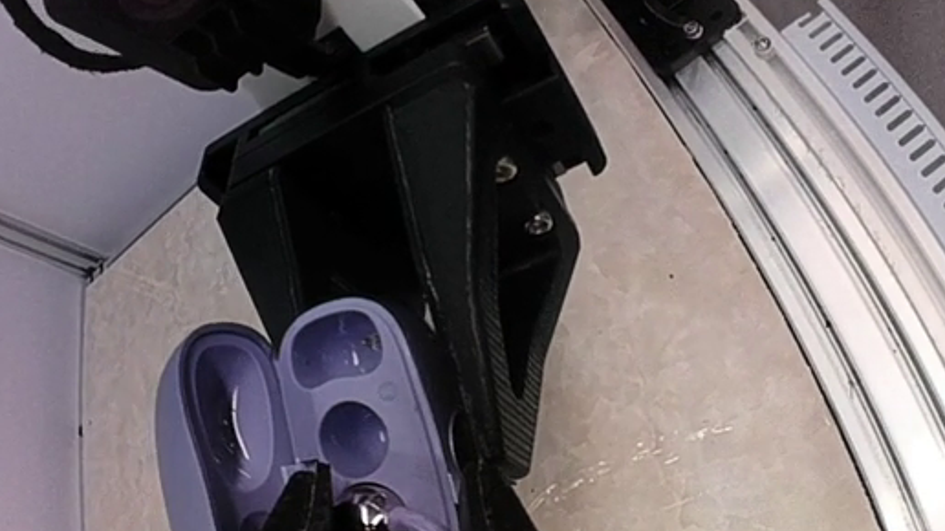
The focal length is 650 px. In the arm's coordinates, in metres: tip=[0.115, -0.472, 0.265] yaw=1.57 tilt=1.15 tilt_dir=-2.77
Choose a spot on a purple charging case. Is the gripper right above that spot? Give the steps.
Purple charging case: at (350, 398)
Spot straight below the gripper: (394, 495)
Error right in the image ≈ -0.006 m
Error up in the image ≈ 0.016 m
Image right, in the arm's axes = (cos(yaw), sin(yaw)) = (cos(1.57), sin(1.57)) = (0.001, 1.000)
Image up, in the arm's axes = (-sin(yaw), cos(yaw)) = (-1.000, 0.001)
Move = error right × image right + error up × image up = -0.006 × (0.001, 1.000) + 0.016 × (-1.000, 0.001) = (-0.016, -0.006) m
Goal = tip + move = (0.115, -0.472) + (-0.016, -0.006) = (0.099, -0.478) m
Length of the move = √((-0.016)² + (-0.006)²) = 0.017 m
Lined up (within 0.02 m)? 0.017 < 0.02, so yes
